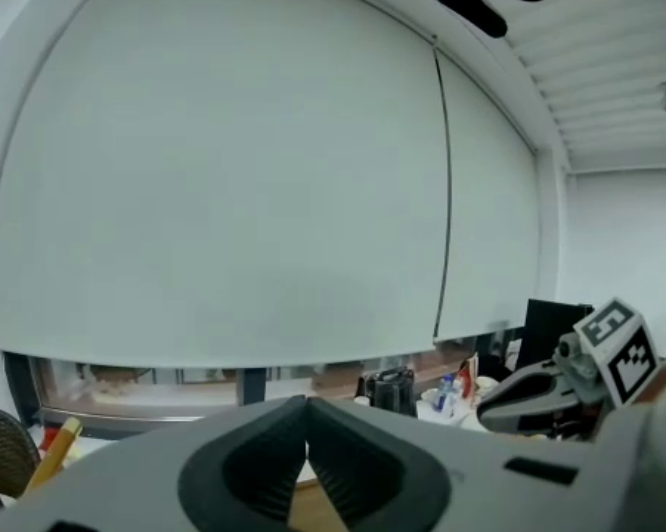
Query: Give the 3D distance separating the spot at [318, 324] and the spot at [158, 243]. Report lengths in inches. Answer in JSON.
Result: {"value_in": 21.4}
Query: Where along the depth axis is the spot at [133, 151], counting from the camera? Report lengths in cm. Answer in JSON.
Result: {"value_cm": 44.6}
